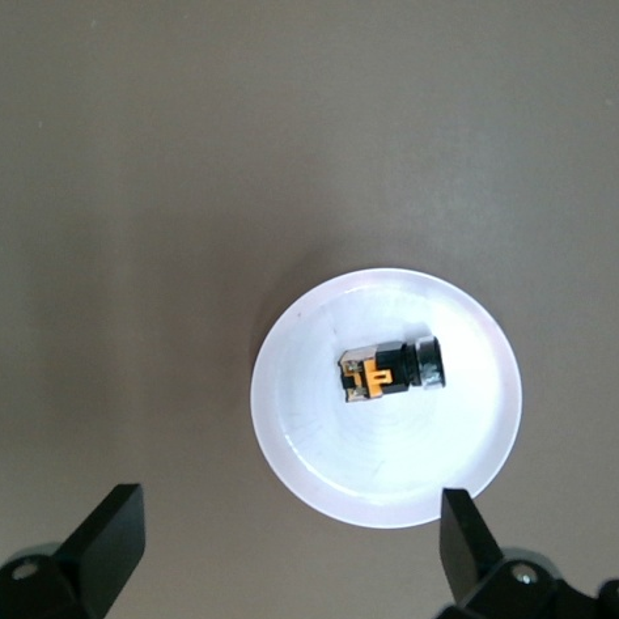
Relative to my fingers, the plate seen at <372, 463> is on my right.
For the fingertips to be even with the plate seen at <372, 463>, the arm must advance 19.8cm.
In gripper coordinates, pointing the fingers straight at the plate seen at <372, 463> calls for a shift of 4.3cm right and 7.2cm down.
